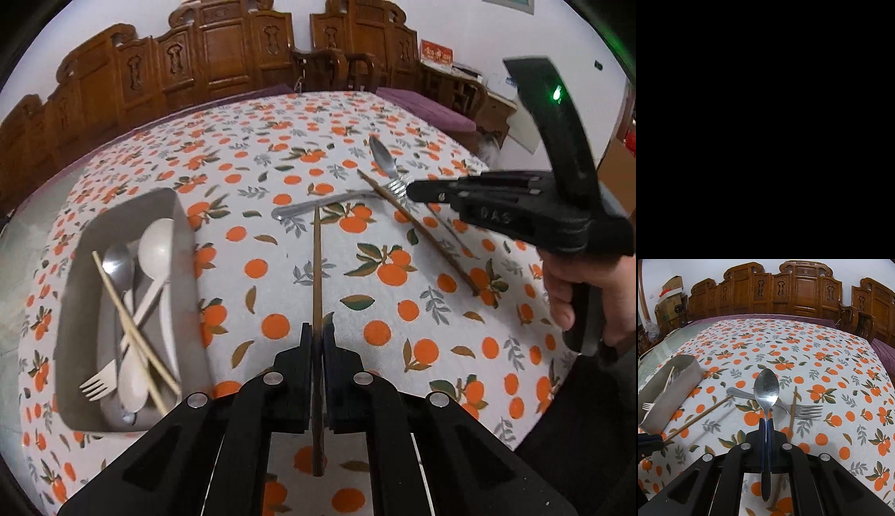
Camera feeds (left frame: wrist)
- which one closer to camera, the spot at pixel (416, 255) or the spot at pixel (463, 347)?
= spot at pixel (463, 347)
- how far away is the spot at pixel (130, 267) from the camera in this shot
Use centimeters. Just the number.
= 17.7
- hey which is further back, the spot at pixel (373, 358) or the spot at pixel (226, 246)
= spot at pixel (226, 246)
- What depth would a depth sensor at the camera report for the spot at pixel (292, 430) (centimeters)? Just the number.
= 6.6
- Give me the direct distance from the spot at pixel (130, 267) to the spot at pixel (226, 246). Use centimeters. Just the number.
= 9.9
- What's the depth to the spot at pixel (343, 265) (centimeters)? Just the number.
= 21.3
